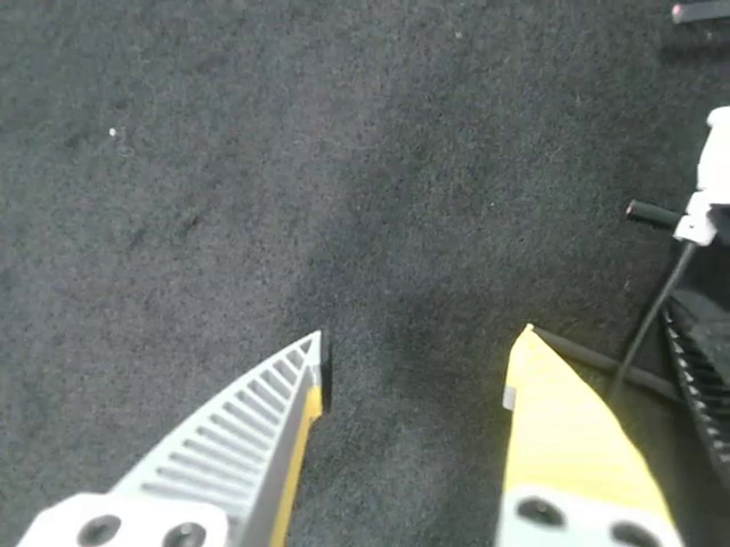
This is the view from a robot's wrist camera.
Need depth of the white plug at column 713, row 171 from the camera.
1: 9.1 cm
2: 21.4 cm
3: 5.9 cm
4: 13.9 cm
4
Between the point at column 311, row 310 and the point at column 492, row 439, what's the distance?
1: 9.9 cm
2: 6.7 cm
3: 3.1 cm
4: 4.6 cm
2
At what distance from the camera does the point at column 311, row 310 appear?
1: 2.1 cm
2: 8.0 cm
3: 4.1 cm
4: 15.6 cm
4
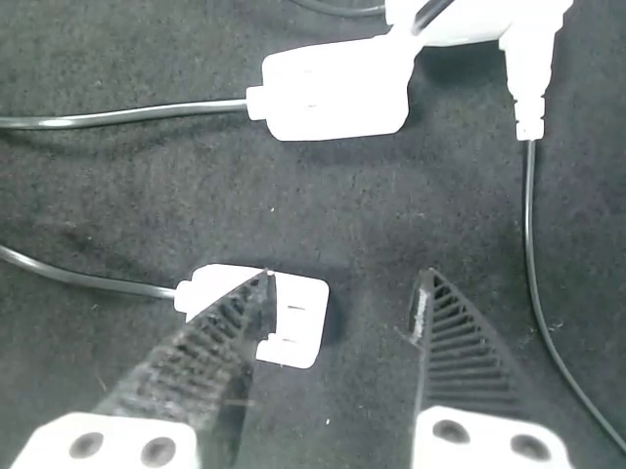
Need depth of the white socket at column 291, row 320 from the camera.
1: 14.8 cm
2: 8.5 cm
1
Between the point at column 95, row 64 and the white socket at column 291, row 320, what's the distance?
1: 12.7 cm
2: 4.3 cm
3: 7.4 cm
1
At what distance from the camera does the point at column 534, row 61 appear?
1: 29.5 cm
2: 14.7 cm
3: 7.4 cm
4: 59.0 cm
2
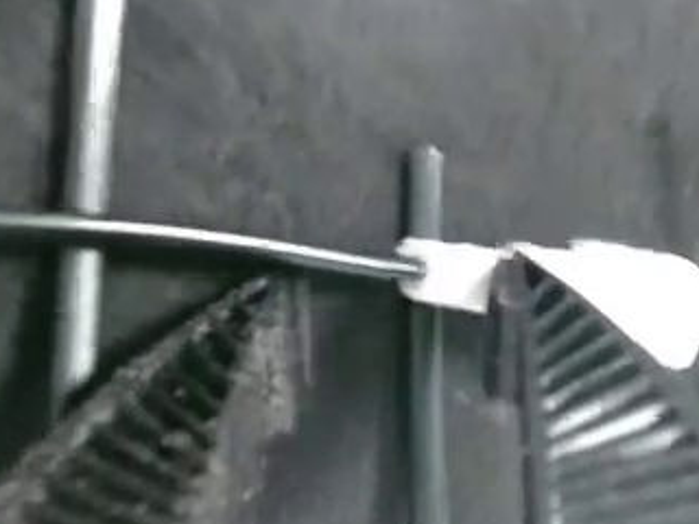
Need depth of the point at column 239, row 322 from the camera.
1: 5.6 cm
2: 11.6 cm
2
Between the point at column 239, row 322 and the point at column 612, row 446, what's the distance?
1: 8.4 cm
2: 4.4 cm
2
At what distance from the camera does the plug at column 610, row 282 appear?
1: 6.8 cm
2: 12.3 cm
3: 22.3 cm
2
